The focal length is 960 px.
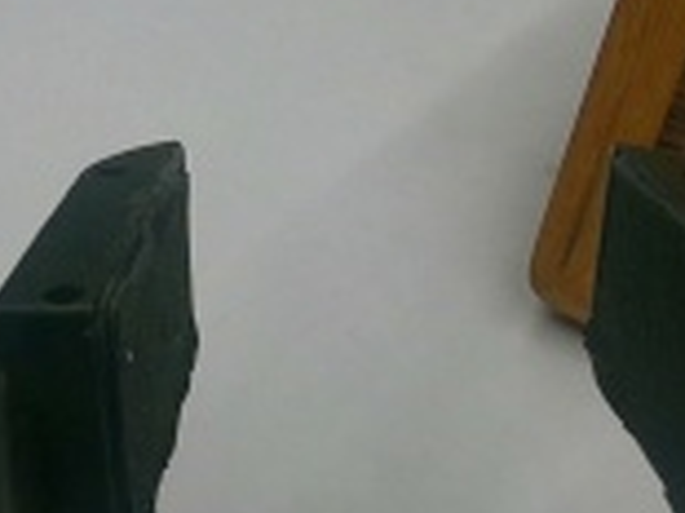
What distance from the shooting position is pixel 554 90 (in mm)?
244

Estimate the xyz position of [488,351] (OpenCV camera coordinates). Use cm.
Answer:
(2.9, 1.9, 18.9)

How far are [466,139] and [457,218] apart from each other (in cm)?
2.7

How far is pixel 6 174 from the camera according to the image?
22.1cm

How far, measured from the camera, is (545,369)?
0.186 m

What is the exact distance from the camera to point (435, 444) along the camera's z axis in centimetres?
17.5

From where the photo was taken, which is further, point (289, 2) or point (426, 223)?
point (289, 2)

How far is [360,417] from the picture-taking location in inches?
7.03

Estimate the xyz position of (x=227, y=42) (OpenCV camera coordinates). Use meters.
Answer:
(-0.031, -0.057, 0.255)

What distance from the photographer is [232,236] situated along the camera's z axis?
20.8 centimetres

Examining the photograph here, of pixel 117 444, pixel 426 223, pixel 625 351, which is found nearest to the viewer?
pixel 117 444

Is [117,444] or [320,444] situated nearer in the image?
[117,444]

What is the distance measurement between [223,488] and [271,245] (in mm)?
58

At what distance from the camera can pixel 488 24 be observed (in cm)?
26.2

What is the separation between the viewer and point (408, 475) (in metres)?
0.171

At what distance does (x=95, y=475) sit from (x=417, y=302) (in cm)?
12.1

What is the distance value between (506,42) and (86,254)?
19.2 cm

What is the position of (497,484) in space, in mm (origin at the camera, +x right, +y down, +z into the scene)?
(27, 40, 170)

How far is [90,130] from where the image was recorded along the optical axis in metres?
0.231

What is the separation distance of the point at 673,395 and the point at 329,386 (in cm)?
9.8

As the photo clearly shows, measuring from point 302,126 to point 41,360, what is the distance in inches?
6.31

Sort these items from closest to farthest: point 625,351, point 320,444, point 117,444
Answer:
point 117,444 < point 625,351 < point 320,444

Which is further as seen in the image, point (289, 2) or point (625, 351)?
point (289, 2)
